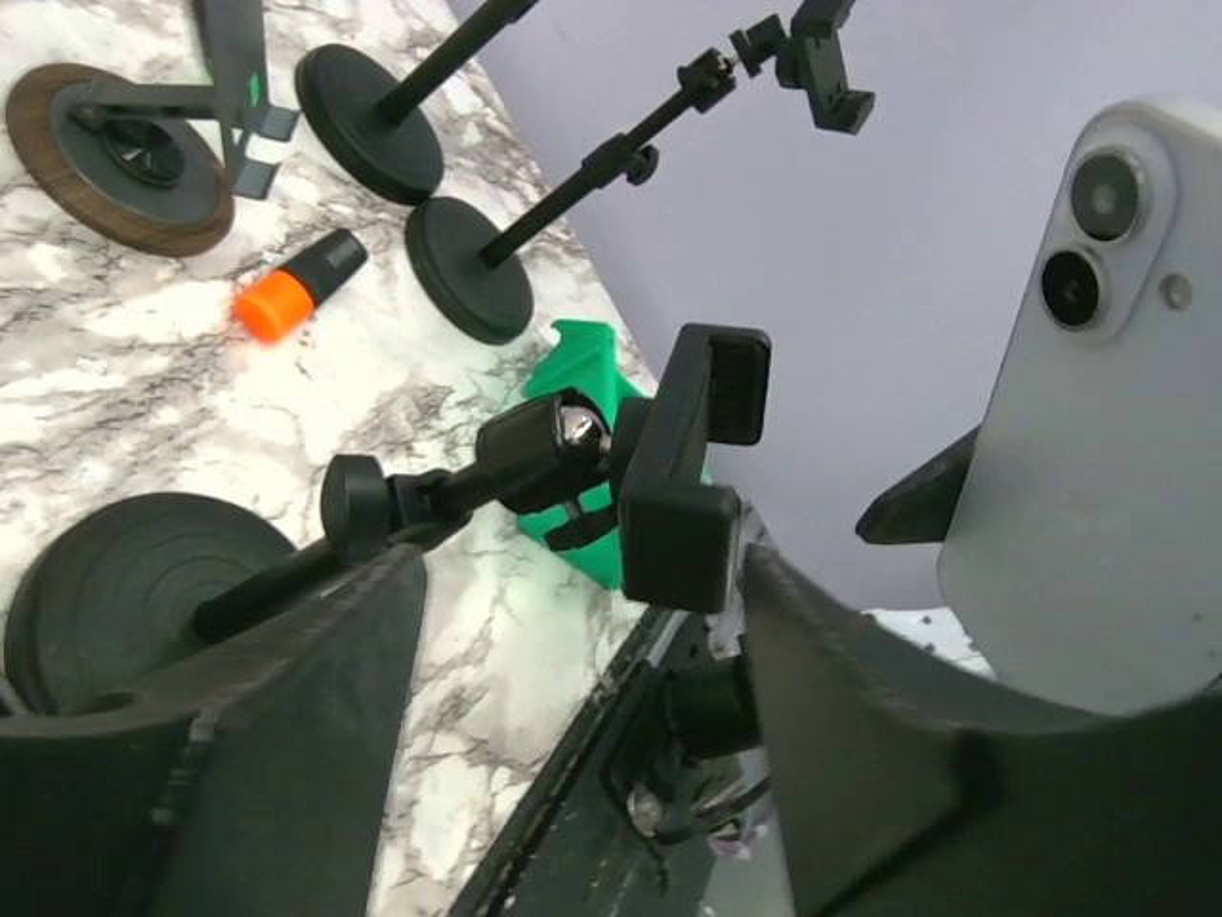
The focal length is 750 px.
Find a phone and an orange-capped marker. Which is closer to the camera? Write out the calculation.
Phone: at (1079, 562), depth ≈ 15.6 cm
Orange-capped marker: at (291, 295), depth ≈ 37.1 cm
Depths: 15.6 < 37.1
Answer: phone
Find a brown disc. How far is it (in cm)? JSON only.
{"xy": [121, 220], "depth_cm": 32.0}
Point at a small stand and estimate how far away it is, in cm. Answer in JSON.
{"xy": [367, 119], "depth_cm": 48.5}
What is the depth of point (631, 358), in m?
0.720
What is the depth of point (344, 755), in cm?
10.3
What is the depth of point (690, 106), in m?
0.441
